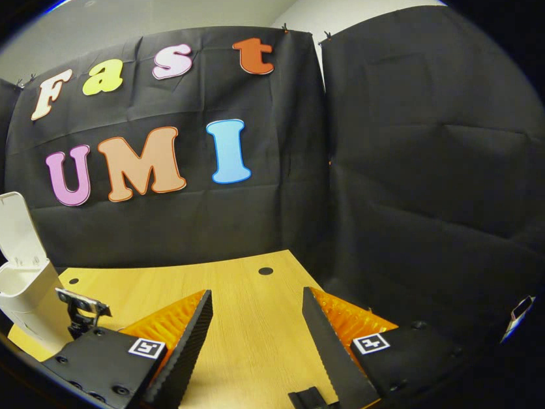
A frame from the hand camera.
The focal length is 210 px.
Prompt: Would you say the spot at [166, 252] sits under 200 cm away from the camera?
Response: Yes

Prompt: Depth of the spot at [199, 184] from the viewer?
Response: 106.5 cm, roughly.

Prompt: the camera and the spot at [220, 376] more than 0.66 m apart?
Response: No

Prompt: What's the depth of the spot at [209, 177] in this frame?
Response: Close to 107.7 cm.

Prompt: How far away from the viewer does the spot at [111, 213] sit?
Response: Its depth is about 92.8 cm.

